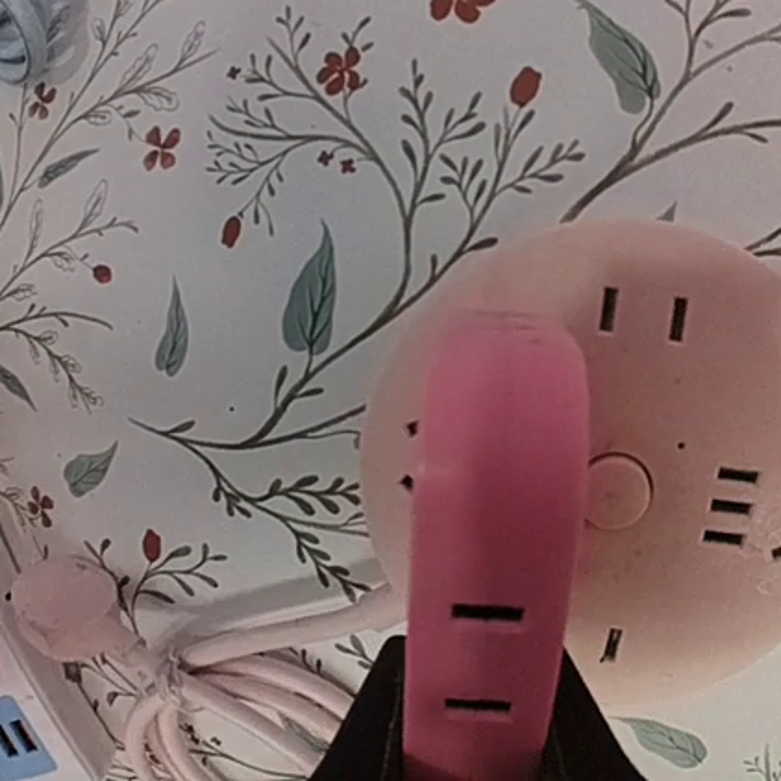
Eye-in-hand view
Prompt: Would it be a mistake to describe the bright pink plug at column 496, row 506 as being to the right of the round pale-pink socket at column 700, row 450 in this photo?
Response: Yes.

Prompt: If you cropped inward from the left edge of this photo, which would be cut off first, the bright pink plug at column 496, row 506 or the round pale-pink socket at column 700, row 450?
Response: The bright pink plug.

